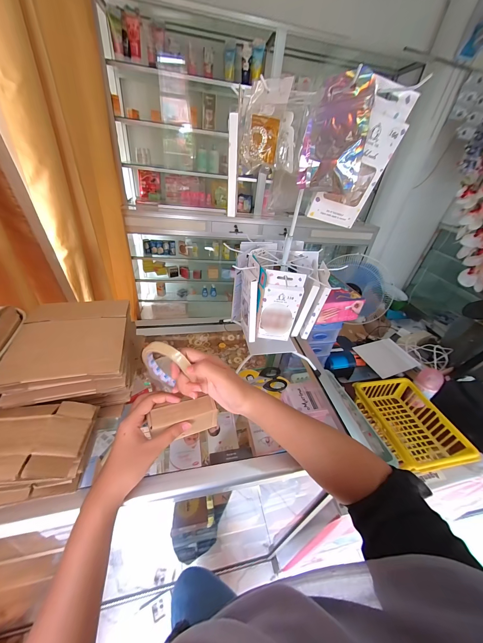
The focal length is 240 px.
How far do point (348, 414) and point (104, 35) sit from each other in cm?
213.6

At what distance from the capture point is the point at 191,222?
65.86 inches

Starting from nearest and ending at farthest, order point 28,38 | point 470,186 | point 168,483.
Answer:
point 168,483 → point 28,38 → point 470,186

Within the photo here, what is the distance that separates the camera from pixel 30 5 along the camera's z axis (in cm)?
65.7

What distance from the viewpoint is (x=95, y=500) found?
0.902 feet

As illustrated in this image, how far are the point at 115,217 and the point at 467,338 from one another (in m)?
1.709

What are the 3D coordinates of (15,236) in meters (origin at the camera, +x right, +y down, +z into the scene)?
(-0.688, -0.259, 0.718)

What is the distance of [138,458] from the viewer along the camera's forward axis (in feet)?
1.002

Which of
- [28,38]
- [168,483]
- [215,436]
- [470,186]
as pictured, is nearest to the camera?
[168,483]

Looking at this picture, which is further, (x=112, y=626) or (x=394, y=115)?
(x=112, y=626)

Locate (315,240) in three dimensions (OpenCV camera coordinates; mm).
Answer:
(597, -656, 1907)

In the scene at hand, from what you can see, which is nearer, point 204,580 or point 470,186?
point 204,580

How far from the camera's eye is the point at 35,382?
33.5 cm

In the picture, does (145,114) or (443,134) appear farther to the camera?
(443,134)

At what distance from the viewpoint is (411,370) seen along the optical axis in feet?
2.862

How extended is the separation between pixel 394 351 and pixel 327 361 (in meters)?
0.334

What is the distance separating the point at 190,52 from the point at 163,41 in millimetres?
183

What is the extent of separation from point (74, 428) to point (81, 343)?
0.133 m

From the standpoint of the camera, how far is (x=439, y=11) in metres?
1.572

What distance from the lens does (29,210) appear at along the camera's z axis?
0.667 meters

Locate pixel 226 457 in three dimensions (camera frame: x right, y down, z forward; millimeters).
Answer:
(-31, 274, 476)

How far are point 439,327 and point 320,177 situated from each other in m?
2.670

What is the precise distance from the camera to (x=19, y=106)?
690mm
